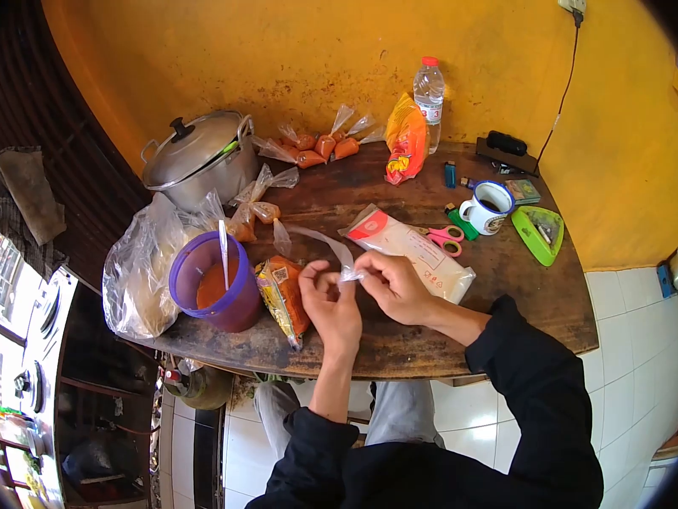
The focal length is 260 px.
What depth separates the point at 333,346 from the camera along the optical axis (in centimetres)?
29.4

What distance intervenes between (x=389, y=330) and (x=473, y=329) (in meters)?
0.120

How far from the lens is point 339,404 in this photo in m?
0.292

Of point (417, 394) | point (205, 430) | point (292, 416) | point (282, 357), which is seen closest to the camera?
point (292, 416)

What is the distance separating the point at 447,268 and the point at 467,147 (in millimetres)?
365

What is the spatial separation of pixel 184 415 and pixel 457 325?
134.2cm

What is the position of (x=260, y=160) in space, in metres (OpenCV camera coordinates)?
(-0.173, -0.211, 0.540)

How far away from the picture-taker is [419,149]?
1.502 feet

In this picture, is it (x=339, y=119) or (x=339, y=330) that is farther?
(x=339, y=119)

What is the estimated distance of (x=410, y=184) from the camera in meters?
0.493

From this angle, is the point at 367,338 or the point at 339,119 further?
the point at 339,119

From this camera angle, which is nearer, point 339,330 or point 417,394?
point 339,330

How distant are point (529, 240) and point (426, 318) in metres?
0.274

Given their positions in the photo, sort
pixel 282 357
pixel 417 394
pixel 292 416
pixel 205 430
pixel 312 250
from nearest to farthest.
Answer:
pixel 292 416 → pixel 282 357 → pixel 312 250 → pixel 417 394 → pixel 205 430

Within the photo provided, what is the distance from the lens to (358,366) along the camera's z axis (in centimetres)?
33.4

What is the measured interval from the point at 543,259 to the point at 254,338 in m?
0.509

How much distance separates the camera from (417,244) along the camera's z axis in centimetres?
39.0

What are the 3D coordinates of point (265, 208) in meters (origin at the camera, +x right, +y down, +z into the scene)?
(-0.133, -0.084, 0.459)

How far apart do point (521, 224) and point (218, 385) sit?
1.140 metres

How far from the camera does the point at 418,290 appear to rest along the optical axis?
0.297 metres

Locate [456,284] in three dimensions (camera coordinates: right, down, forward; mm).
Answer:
(174, 44, 359)

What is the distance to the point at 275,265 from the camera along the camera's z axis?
319 mm

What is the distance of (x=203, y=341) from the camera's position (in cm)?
37.4
